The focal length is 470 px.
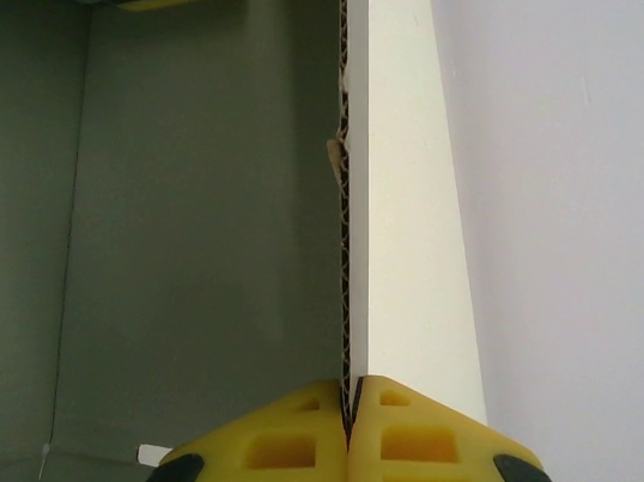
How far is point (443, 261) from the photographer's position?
1.393 ft

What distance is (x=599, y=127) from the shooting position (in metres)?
0.394

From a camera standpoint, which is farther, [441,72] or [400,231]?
[441,72]

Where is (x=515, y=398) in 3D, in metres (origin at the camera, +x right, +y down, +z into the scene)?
(0.204, 0.167, 0.487)

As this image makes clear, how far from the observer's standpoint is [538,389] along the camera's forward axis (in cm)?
47.2

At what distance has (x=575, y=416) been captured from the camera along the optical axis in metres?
0.455

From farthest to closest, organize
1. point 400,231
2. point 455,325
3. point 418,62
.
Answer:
point 455,325 → point 418,62 → point 400,231

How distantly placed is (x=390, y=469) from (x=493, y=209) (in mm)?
440

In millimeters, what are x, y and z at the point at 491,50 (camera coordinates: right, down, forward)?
(160, -180, 428)

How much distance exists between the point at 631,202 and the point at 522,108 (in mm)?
127

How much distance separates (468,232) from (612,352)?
17.3 cm

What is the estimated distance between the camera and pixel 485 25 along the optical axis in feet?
1.391

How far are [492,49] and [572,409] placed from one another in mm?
360

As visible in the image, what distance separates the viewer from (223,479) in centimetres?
6.0

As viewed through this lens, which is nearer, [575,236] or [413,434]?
[413,434]

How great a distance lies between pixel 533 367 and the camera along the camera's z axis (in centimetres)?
47.0

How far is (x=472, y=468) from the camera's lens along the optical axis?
6.0 cm
